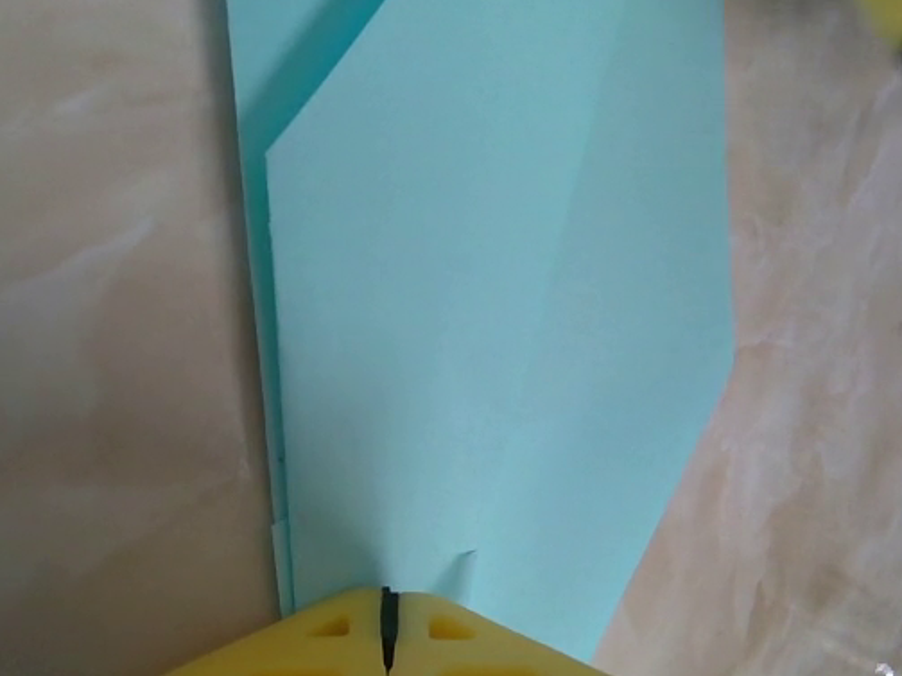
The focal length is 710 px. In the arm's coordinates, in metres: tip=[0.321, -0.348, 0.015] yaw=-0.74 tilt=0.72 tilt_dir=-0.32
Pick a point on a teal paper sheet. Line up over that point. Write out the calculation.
Teal paper sheet: at (485, 117)
Where the gripper would land: (375, 621)
Offset right in the image ≈ 0.015 m
Offset up in the image ≈ 0.067 m
Image right, in the arm's axes = (cos(yaw), sin(yaw)) = (cos(-0.74), sin(-0.74)) = (0.738, -0.674)
Image up, in the arm's axes = (-sin(yaw), cos(yaw)) = (0.674, 0.738)
Move = offset right * image right + offset up * image up = 0.015 * (0.738, -0.674) + 0.067 * (0.674, 0.738) = (0.056, 0.039) m
Target = tip + move = (0.321, -0.348) + (0.056, 0.039) = (0.377, -0.309) m
Distance to move = sqrt(0.056^2 + 0.039^2) = 0.068 m
Lined up before moving (within 0.02 m)? 0.068 >= 0.02, so no
